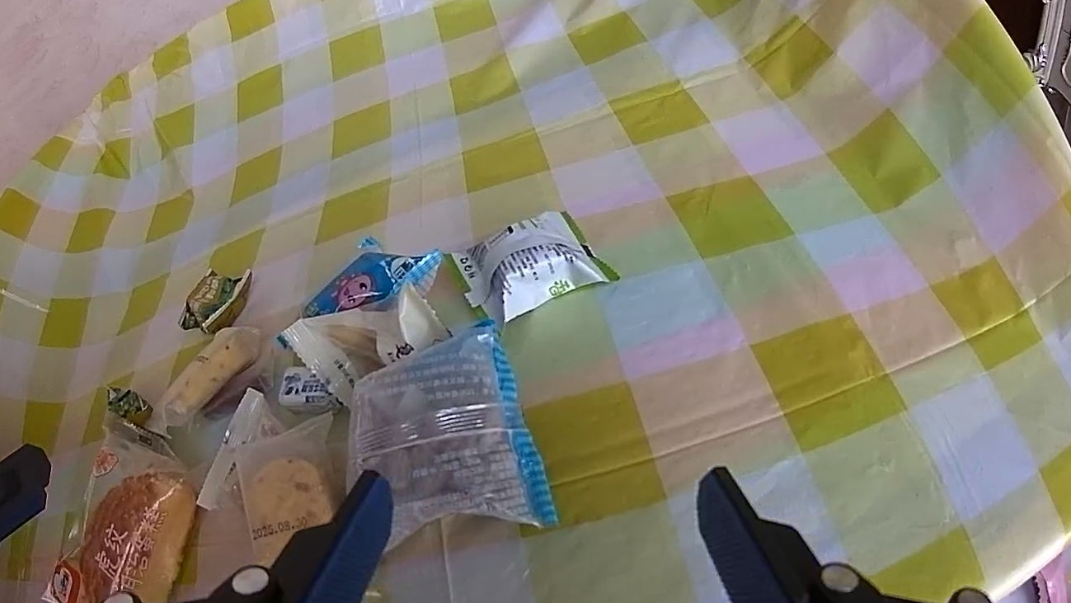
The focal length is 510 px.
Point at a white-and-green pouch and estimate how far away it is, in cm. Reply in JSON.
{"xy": [535, 272], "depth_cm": 23.0}
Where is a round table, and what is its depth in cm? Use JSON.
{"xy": [714, 218], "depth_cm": 26.2}
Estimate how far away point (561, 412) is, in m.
0.211
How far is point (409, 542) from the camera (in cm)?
18.8
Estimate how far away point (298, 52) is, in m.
0.420
